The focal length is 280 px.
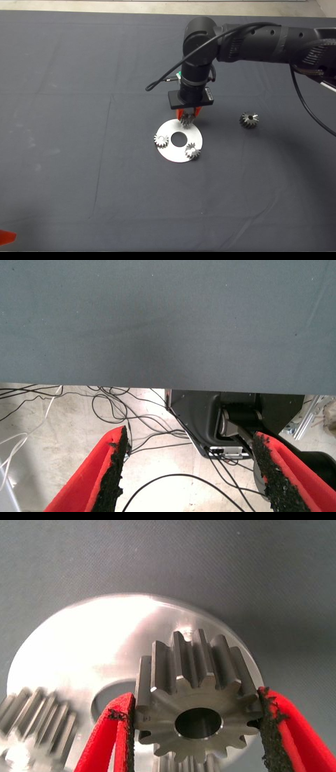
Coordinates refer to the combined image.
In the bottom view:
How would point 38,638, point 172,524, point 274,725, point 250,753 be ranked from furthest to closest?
point 250,753
point 38,638
point 172,524
point 274,725

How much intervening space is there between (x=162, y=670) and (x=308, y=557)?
0.079 m

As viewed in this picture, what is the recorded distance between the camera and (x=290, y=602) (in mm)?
124

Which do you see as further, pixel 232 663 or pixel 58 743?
pixel 58 743

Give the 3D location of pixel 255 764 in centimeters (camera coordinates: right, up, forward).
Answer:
(6.0, -8.1, 19.5)

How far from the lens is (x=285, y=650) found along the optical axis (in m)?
0.139

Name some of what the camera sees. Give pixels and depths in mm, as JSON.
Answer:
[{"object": "plate", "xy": [104, 643], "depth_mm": 129}]

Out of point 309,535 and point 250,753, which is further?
point 250,753

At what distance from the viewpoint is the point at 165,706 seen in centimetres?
8.6

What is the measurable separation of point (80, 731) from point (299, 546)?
145 mm

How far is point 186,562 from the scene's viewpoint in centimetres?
11.3

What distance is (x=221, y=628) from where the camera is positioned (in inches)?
4.98

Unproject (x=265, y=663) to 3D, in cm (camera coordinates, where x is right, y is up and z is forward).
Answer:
(5.0, -0.9, 14.3)

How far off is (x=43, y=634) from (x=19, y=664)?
2.2 cm

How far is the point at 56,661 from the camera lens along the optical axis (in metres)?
0.134

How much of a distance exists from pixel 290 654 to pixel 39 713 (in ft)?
0.419

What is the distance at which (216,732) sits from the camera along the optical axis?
93mm

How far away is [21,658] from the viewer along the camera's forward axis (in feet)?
0.439
